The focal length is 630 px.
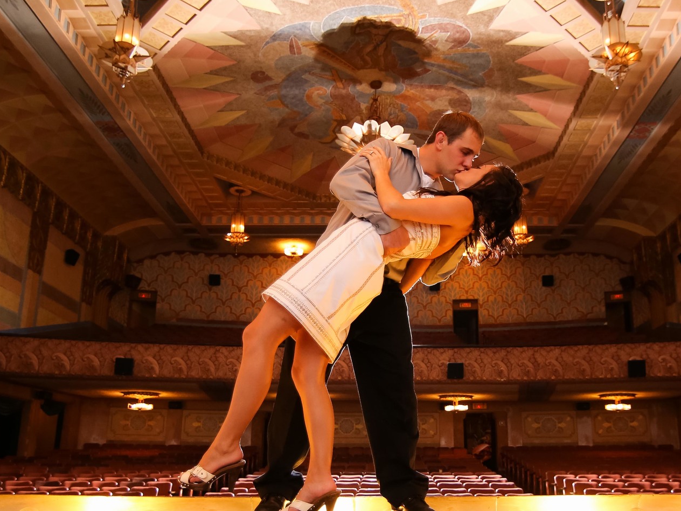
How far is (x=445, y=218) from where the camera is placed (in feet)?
5.74

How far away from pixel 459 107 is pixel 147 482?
7.90 metres

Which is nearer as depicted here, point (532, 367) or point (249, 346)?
point (249, 346)

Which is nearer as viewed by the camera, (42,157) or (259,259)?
(42,157)

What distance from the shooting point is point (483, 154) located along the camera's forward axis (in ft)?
39.9

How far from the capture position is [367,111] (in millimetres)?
11556

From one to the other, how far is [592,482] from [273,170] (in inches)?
352

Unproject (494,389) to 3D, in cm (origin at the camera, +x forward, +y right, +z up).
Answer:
(1239, 314, -273)

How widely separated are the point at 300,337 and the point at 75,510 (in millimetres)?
924

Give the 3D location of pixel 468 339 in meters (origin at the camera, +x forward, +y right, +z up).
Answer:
(14.69, 3.08, -2.02)

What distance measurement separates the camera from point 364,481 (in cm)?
691

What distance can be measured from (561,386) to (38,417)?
1052cm

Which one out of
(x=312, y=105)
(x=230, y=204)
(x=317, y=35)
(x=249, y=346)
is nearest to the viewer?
(x=249, y=346)

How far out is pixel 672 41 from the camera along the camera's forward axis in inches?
341

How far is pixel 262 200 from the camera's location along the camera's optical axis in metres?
14.7

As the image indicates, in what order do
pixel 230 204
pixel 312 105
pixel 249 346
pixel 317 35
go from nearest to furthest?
1. pixel 249 346
2. pixel 317 35
3. pixel 312 105
4. pixel 230 204

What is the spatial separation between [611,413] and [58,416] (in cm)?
1264

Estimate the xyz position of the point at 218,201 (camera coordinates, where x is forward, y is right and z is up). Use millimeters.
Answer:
(14690, -2673, 1144)

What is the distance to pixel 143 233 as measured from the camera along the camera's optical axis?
15786 mm

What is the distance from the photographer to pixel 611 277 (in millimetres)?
15685

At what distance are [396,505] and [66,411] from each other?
14.4 m

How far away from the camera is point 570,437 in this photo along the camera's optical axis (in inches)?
562

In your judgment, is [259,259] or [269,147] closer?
[269,147]
